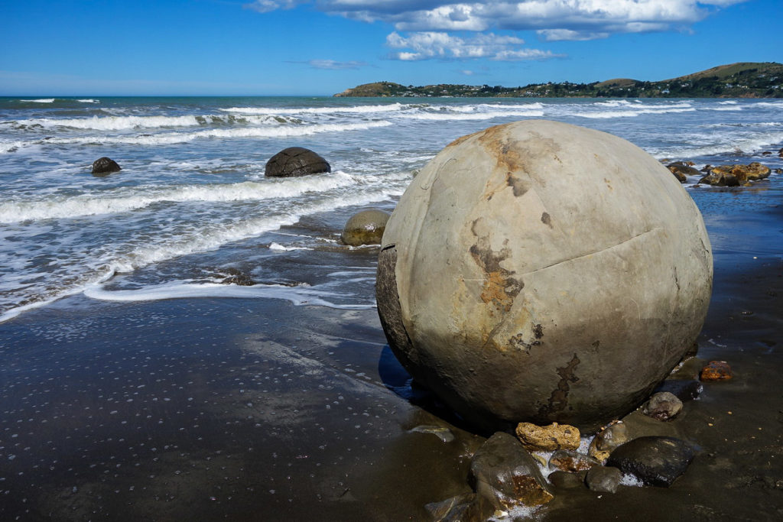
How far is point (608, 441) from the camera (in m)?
3.535
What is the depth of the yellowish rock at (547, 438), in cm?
349.0
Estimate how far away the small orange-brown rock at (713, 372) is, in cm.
439.5
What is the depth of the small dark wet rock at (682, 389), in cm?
419.1
